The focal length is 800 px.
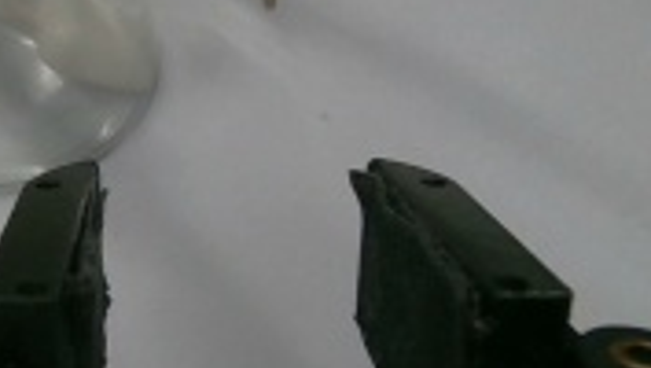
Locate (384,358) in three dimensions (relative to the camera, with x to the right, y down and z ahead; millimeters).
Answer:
(6, 21, 99)

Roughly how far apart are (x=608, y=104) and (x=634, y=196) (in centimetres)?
2.7

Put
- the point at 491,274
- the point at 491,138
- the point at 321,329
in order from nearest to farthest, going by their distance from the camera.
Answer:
1. the point at 491,274
2. the point at 321,329
3. the point at 491,138

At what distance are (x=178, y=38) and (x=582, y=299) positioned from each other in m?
0.120

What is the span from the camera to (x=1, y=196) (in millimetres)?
189

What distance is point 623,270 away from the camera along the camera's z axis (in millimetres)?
192

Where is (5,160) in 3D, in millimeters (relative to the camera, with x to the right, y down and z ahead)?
(-77, -6, 183)

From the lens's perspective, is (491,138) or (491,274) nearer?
(491,274)

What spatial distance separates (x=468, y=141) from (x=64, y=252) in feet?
0.473

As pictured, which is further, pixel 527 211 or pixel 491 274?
pixel 527 211

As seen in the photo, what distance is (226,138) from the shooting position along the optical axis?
0.663 ft

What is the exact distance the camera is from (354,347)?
0.177 metres

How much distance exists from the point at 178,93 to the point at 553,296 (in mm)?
149

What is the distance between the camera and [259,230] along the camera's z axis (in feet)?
0.622

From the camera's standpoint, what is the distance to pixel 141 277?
18.1 centimetres

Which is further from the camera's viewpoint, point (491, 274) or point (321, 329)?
point (321, 329)

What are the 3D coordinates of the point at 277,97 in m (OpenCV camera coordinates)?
(-0.013, -0.023, 0.210)

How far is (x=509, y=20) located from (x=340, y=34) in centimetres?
4.6

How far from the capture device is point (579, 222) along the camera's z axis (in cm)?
19.8

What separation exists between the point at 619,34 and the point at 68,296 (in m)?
0.192

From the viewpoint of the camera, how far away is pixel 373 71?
217 mm

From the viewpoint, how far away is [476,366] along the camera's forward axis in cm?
7.7

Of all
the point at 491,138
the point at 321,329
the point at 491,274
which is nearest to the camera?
the point at 491,274
